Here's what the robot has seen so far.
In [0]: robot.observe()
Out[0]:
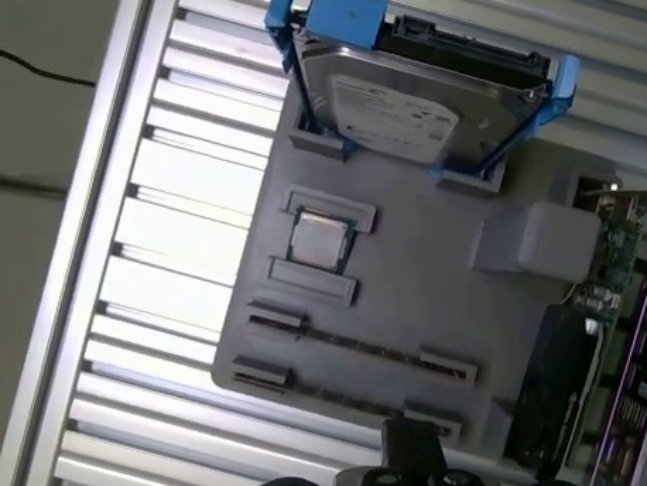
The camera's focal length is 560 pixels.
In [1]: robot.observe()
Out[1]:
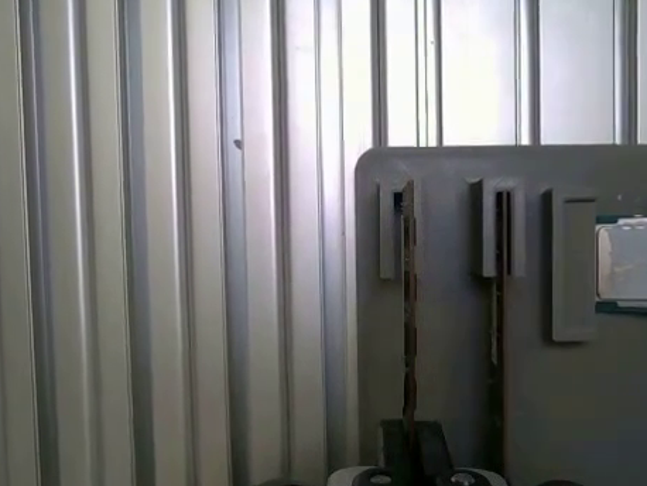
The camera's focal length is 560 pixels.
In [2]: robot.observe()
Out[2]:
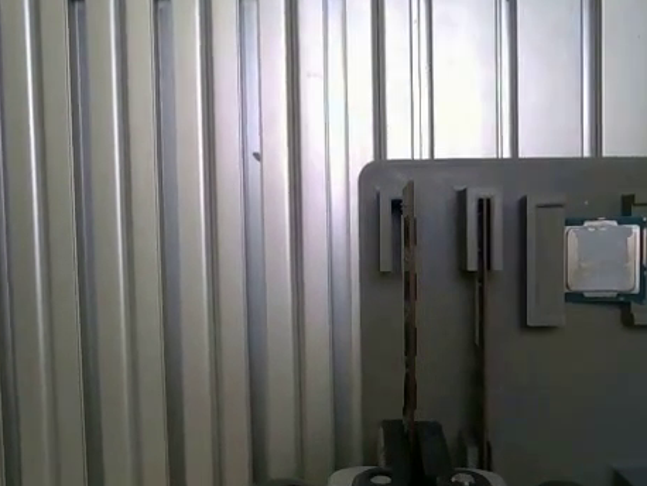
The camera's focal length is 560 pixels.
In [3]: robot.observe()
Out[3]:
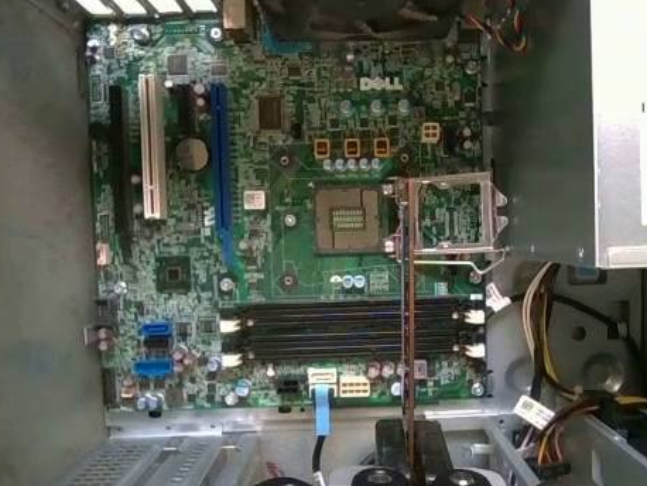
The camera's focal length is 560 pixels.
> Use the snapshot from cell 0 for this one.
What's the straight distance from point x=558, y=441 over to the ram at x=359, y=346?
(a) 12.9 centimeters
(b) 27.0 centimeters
a
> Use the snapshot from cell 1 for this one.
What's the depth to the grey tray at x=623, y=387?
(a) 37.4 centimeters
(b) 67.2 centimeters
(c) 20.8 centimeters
c
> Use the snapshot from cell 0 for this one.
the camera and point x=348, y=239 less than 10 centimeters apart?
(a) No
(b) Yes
a
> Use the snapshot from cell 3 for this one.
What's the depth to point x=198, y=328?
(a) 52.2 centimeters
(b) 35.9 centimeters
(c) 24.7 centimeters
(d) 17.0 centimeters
b
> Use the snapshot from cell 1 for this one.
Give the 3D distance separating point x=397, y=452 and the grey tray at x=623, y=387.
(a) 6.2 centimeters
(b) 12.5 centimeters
b
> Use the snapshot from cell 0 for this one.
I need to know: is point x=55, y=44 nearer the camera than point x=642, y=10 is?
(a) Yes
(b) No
b
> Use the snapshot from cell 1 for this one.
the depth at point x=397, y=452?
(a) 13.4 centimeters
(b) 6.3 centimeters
a
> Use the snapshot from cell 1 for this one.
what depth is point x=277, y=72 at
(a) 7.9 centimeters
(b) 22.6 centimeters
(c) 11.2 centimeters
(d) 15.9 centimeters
b
